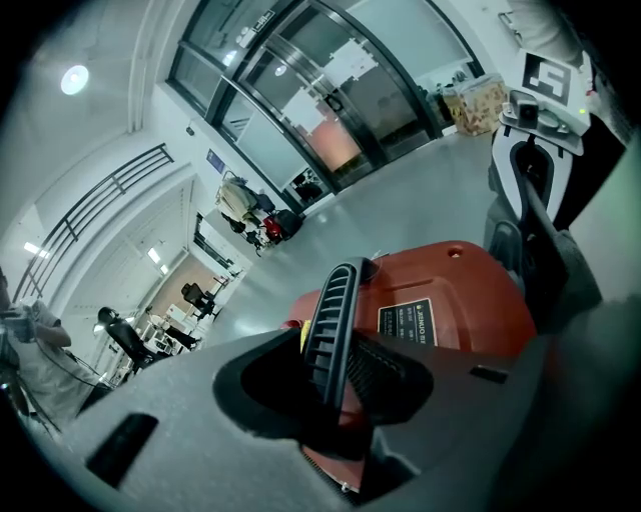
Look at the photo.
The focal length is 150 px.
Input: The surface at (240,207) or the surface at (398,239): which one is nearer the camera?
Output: the surface at (398,239)
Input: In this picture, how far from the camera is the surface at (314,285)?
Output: 3.4 ft
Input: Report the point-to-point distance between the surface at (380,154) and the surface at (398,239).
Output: 5.4 ft
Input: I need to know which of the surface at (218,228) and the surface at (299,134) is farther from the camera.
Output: the surface at (218,228)
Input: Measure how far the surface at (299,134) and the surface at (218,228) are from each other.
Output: 9.2 ft
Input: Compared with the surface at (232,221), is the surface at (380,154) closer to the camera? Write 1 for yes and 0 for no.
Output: 1
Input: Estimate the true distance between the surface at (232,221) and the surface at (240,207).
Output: 3.1 ft
